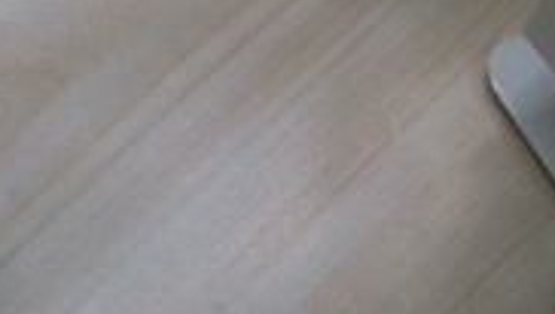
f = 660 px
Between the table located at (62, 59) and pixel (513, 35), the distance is 3.4 inches.
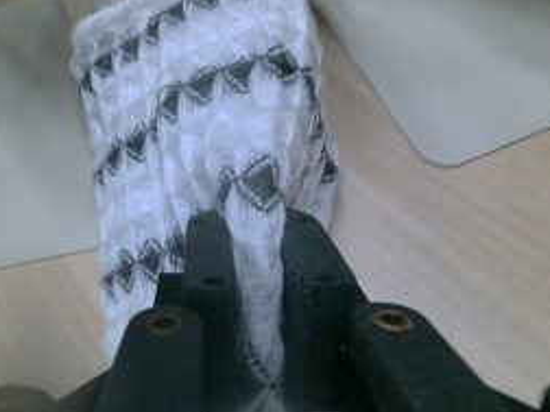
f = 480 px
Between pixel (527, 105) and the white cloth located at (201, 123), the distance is 4.5 inches.
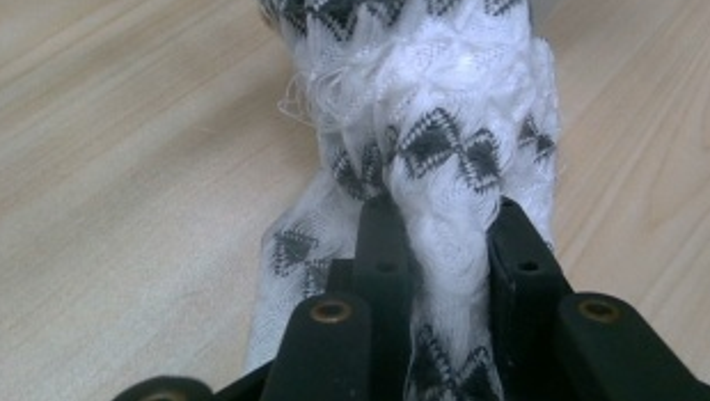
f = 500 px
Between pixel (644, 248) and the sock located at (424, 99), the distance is 3.8 inches.
